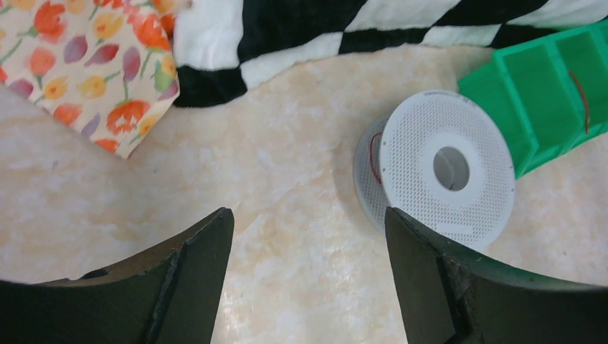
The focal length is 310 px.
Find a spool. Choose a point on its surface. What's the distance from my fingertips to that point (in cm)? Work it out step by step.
Where the fingertips would meet: pixel (309, 212), depth: about 14.9 cm
Spool: pixel (439, 163), depth: about 39.2 cm
Forward = object depth - fingertip depth = 39.2 - 14.9 = 24.3 cm
Right of the fingertips: about 16.6 cm
Down from the fingertips: about -3.1 cm
Straight-line distance = sqrt(forward^2 + right^2 + down^2) = sqrt(24.3^2 + 16.6^2 + (-3.1)^2) = 29.6 cm
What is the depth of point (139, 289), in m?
0.068
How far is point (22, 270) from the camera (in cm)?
27.7
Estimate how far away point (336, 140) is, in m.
0.402
